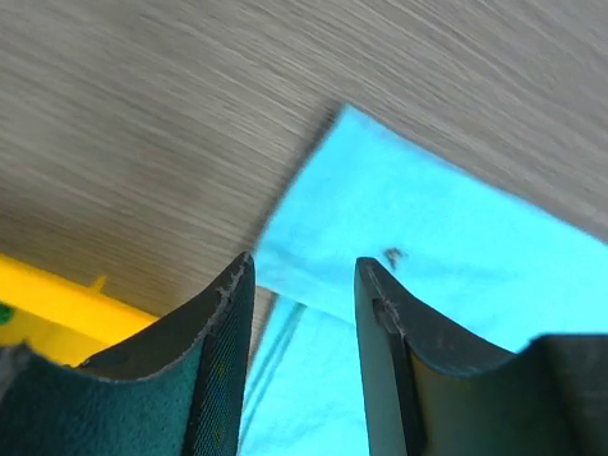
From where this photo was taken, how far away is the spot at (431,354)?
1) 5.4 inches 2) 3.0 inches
2
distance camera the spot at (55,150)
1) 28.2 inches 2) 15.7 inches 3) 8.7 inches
3
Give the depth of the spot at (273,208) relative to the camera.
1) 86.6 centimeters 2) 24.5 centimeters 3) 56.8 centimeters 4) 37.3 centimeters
2
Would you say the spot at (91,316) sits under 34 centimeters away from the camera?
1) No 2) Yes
2
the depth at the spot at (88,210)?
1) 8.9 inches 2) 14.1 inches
1
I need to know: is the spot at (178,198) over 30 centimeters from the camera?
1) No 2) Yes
1
